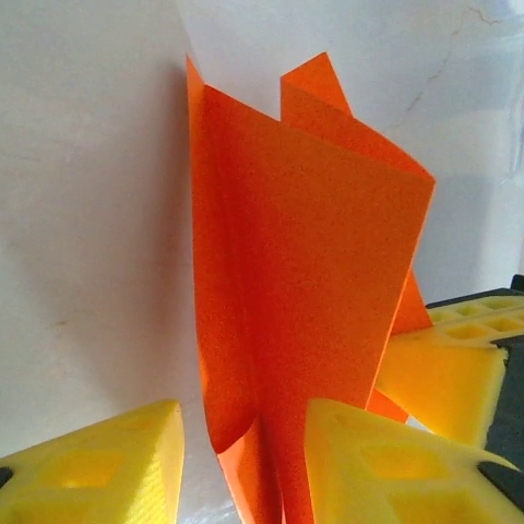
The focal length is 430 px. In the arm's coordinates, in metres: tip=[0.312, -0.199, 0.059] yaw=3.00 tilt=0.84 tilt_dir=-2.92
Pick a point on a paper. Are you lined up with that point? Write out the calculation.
Paper: at (312, 263)
Going straight down, the gripper lands at: (136, 367)
Offset right in the image ~ 0.019 m
Offset up in the image ~ 0.033 m
Image right, in the arm's axes = (cos(yaw), sin(yaw)) = (cos(3.00), sin(3.00)) = (-0.990, 0.141)
Image up, in the arm's axes = (-sin(yaw), cos(yaw)) = (-0.141, -0.990)
Move = offset right * image right + offset up * image up = 0.019 * (-0.990, 0.141) + 0.033 * (-0.141, -0.990) = (-0.023, -0.030) m
Goal = tip + move = (0.312, -0.199) + (-0.023, -0.030) = (0.289, -0.229) m
Distance to move = sqrt((-0.023)**2 + (-0.030)**2) = 0.038 m
Lined up (within 0.02 m)? 0.038 >= 0.02, so no
